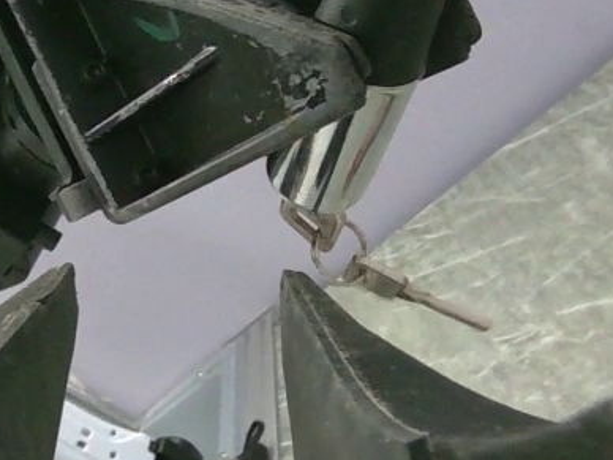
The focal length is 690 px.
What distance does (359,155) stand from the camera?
5.95 inches

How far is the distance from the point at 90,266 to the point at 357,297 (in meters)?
0.330

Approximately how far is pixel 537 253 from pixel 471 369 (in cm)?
11.4

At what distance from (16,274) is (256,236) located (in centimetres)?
52.1

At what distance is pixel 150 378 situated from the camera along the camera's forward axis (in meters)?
0.955

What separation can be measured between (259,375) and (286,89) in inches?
28.06

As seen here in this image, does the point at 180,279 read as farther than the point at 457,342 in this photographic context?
Yes

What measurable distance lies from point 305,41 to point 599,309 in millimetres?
478

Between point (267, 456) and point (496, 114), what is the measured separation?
0.425 m

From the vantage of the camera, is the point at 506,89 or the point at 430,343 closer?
the point at 430,343

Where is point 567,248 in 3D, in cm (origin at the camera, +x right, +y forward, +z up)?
(21.0, 59.9, -1.4)

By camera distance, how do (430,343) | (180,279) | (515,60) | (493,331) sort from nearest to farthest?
1. (493,331)
2. (430,343)
3. (515,60)
4. (180,279)

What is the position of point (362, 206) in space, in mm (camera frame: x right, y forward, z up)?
(61, 802, 28)

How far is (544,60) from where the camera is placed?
71.7cm

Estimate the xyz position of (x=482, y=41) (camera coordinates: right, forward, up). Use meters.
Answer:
(0.171, 0.704, 0.187)

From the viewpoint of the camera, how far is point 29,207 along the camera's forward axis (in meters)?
0.291

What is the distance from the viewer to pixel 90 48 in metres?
0.172

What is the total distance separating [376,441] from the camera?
0.067 m

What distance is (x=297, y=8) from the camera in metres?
0.163

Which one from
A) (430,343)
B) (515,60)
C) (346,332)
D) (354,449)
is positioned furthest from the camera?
(515,60)

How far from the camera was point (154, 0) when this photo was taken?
14.2 centimetres

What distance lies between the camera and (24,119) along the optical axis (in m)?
0.235

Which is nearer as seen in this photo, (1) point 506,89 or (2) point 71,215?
(2) point 71,215
